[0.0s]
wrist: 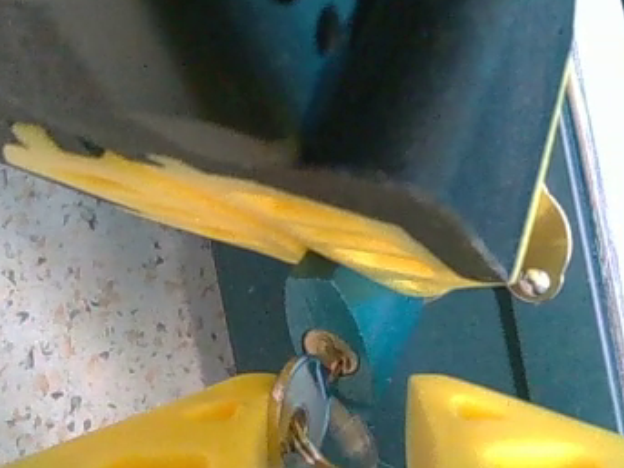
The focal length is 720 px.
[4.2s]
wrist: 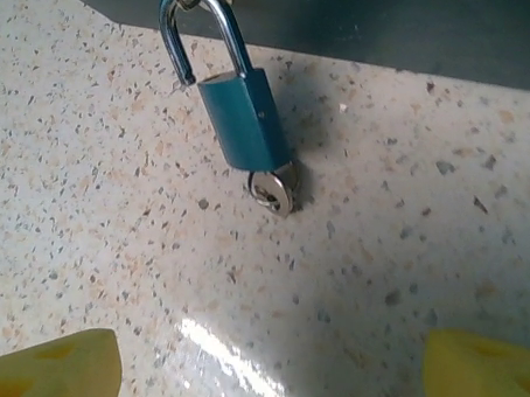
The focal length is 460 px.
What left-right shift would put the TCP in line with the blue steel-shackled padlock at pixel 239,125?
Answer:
left: 0.007 m
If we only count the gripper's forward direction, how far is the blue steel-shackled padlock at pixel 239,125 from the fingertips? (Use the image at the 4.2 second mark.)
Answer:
0.037 m
